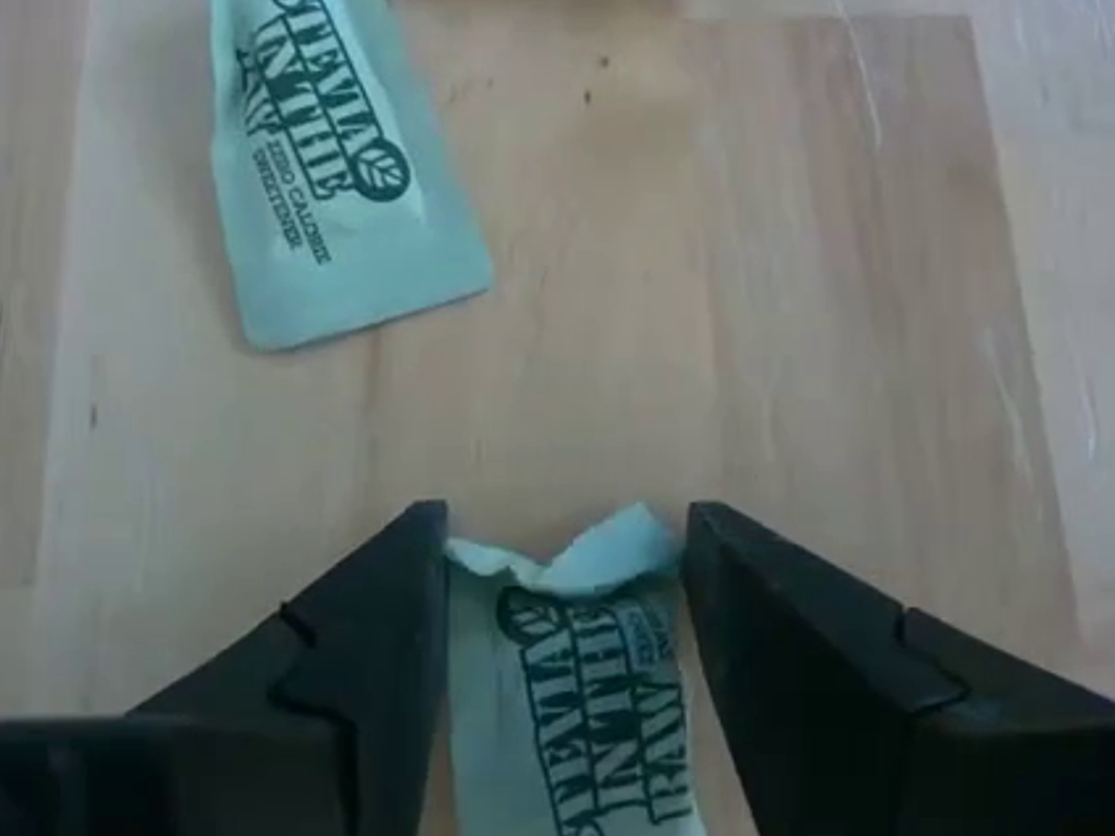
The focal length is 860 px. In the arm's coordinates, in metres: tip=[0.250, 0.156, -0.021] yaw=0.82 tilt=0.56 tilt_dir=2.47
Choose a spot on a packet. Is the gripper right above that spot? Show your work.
Packet: pixel (356, 245)
Going straight down, the gripper lands at: (588, 550)
Error right in the picture ≈ -0.030 m
Error up in the picture ≈ 0.039 m
Picture right, in the arm's axes = (cos(yaw), sin(yaw)) = (cos(0.82), sin(0.82)) = (0.682, 0.731)
Picture up, in the arm's axes = (-sin(yaw), cos(yaw)) = (-0.731, 0.682)
Move = error right × picture right + error up × picture up = -0.030 × (0.682, 0.731) + 0.039 × (-0.731, 0.682) = (-0.049, 0.005) m
Goal = tip + move = (0.250, 0.156) + (-0.049, 0.005) = (0.201, 0.161) m
Distance to move = √((-0.049)² + 0.005²) = 0.049 m
Lined up (within 0.02 m)? 0.049 ≥ 0.02, so no
